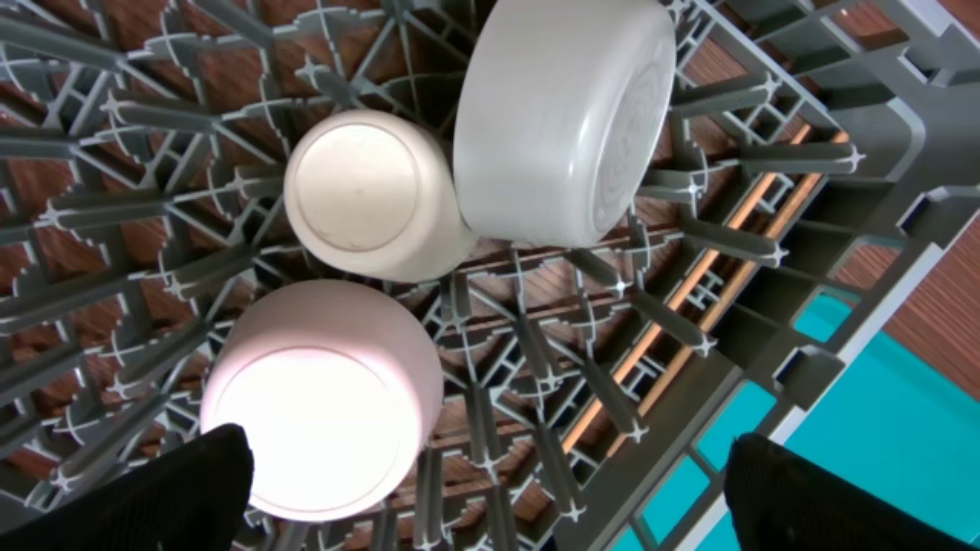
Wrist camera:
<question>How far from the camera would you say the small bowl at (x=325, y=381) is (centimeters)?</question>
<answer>21.2 centimeters.</answer>
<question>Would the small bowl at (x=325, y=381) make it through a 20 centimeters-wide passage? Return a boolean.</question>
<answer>True</answer>
